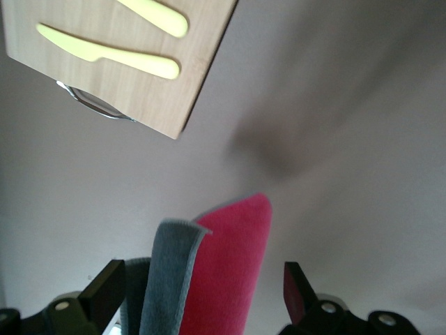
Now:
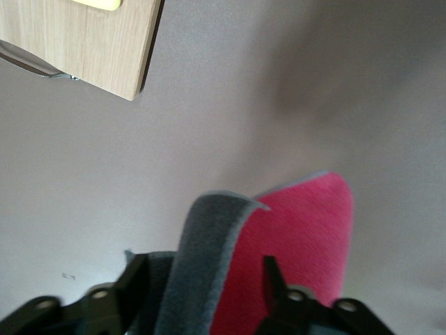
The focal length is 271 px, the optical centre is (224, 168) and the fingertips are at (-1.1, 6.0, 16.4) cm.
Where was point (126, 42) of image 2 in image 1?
[177, 99]
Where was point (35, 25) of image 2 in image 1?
[112, 83]
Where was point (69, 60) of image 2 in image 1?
[132, 108]
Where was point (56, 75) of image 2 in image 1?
[119, 116]
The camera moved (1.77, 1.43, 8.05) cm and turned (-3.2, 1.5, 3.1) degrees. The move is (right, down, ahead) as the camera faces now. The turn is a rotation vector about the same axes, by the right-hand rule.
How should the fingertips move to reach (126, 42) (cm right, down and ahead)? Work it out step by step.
Same point in image 1: (177, 99)
Lens distortion: small
With the camera's turn undone = (177, 99) rotated by (3.2, -1.5, -3.1) degrees = (165, 85)
Parallax in y = 85 - 42 = 43 px
Pixels from centre = 85 - 168 = -83 px
Depth = (focal length * move down - pixels from centre * move ahead) / parallax = (271 * 1.43 - (-83) * 8.05) / 43 = (387.53 - (-668.15)) / 43 = 1055.68 / 43 = 24.6 cm
Right of the camera ~ -9.1 cm
Down from the camera ~ -11.7 cm
From the fingertips = (right, down, depth) - fingertips = (-9.1, -11.7, 24.6) - (-1.1, 6.0, 16.4) = (-8.0, -17.7, 8.2) cm
Between the fingers? no
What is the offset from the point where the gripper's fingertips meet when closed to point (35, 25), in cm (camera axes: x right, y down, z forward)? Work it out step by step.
Same point in image 1: (112, 83)
Lens distortion: small
With the camera's turn undone = (112, 83) rotated by (3.2, -1.5, -3.1) degrees = (96, 72)
Parallax in x = 96 - 35 = 61 px
Pixels from centre = 96 - 224 = -128 px
Depth = (focal length * move right - pixels from centre * move ahead) / parallax = (271 * 1.77 - (-128) * 8.05) / 61 = (479.67 - (-1030.4)) / 61 = 1510.07 / 61 = 24.8 cm
Right of the camera ~ -17.6 cm
Down from the camera ~ -13.3 cm
From the fingertips = (right, down, depth) - fingertips = (-17.6, -13.3, 24.8) - (-1.1, 6.0, 16.4) = (-16.5, -19.3, 8.4) cm
Between the fingers? no
